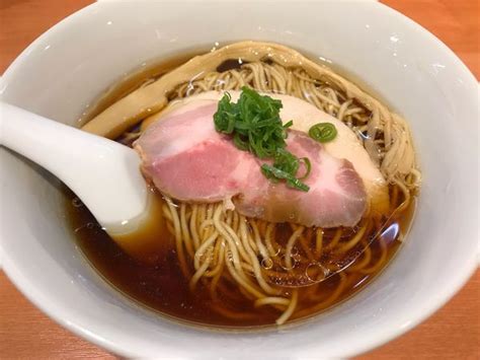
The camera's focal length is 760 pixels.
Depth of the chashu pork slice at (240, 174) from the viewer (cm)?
Looks like 31.7 cm.
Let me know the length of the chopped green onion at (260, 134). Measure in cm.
5.2 cm end to end.
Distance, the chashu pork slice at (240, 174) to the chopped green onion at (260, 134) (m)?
Somewhere around 0.019 m.
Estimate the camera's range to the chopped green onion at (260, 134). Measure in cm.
Close to 31.3 cm.
